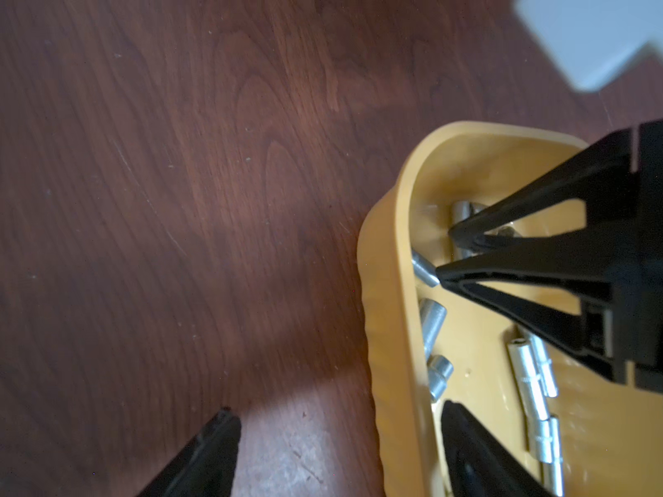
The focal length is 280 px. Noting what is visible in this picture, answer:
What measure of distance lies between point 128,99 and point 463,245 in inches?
7.54

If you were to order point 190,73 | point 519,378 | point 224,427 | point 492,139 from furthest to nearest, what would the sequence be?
1. point 519,378
2. point 190,73
3. point 492,139
4. point 224,427

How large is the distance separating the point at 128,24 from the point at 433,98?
18.6cm

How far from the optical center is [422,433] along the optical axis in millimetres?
92

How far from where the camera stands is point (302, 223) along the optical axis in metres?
0.157

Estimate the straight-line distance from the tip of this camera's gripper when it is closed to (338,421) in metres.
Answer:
0.061

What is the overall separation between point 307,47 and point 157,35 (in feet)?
0.263

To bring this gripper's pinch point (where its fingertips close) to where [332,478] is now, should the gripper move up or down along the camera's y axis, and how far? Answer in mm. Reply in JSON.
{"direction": "down", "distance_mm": 58}

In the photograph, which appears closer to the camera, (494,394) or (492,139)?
(492,139)

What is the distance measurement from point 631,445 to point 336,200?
22.2 centimetres

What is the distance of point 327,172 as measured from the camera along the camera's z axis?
0.546ft

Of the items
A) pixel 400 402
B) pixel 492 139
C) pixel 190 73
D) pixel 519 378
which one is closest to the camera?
pixel 400 402

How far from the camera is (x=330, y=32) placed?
18.3 cm

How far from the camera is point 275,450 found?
0.442ft

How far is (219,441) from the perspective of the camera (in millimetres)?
78

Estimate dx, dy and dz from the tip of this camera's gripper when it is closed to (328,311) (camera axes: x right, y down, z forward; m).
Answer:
(-0.006, -0.019, 0.058)

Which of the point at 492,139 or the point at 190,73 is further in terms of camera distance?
the point at 190,73

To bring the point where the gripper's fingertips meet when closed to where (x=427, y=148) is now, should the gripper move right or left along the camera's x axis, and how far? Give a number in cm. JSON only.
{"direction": "right", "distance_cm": 3.4}

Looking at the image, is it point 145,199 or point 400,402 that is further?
point 145,199

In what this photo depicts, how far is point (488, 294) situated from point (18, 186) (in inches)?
8.51

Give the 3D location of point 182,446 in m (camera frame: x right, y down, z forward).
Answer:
(-0.065, 0.081, 0.124)

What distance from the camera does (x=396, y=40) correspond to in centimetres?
20.1

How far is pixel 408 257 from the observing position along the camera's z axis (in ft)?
0.331

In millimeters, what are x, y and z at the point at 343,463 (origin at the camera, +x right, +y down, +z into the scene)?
(6, 105, 143)

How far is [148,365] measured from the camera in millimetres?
125

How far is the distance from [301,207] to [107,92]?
10.2cm

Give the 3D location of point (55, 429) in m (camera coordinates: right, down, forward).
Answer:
(-0.107, 0.066, 0.113)
